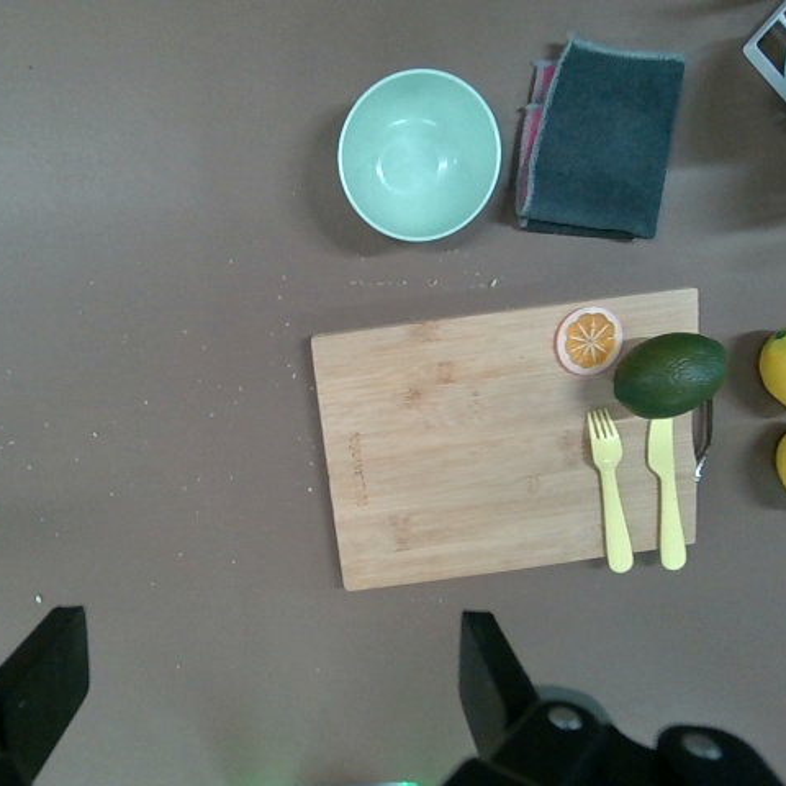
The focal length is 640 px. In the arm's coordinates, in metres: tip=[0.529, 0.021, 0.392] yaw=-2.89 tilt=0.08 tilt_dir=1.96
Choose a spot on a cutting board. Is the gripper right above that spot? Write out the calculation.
Cutting board: pixel (465, 475)
Spot straight below the gripper: (299, 374)
Offset right in the picture ≈ 0.146 m
Offset up in the picture ≈ -0.091 m
Picture right, in the arm's axes = (cos(yaw), sin(yaw)) = (cos(-2.89), sin(-2.89)) = (-0.969, -0.249)
Picture up, in the arm's axes = (-sin(yaw), cos(yaw)) = (0.249, -0.969)
Move = offset right × picture right + offset up × picture up = 0.146 × (-0.969, -0.249) + (-0.091) × (0.249, -0.969) = (-0.164, 0.052) m
Target = tip + move = (0.529, 0.021) + (-0.164, 0.052) = (0.365, 0.073) m
Distance to move = √((-0.164)² + 0.052²) = 0.172 m
Lined up (within 0.02 m)? 0.172 ≥ 0.02, so no
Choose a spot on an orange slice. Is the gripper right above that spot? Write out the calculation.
Orange slice: pixel (588, 343)
Spot straight below the gripper: (299, 374)
Offset right in the picture ≈ 0.244 m
Offset up in the picture ≈ 0.026 m
Picture right, in the arm's axes = (cos(yaw), sin(yaw)) = (cos(-2.89), sin(-2.89)) = (-0.969, -0.249)
Picture up, in the arm's axes = (-sin(yaw), cos(yaw)) = (0.249, -0.969)
Move = offset right × picture right + offset up × picture up = 0.244 × (-0.969, -0.249) + 0.026 × (0.249, -0.969) = (-0.230, -0.086) m
Target = tip + move = (0.529, 0.021) + (-0.230, -0.086) = (0.299, -0.065) m
Distance to move = √((-0.230)² + (-0.086)²) = 0.246 m
Lined up (within 0.02 m)? 0.246 ≥ 0.02, so no
